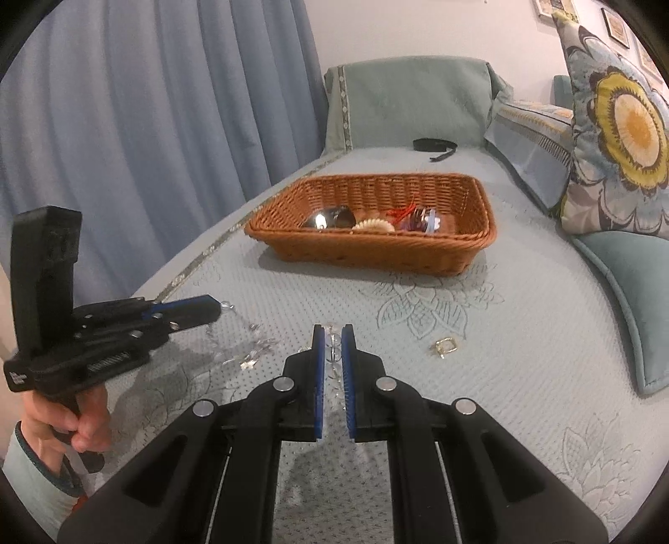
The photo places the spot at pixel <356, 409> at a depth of 7.1 centimetres.
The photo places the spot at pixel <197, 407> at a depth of 6.2 centimetres.
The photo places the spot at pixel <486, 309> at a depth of 21.2 centimetres.
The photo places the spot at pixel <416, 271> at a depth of 26.8 centimetres.
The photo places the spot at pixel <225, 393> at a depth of 19.1 centimetres.
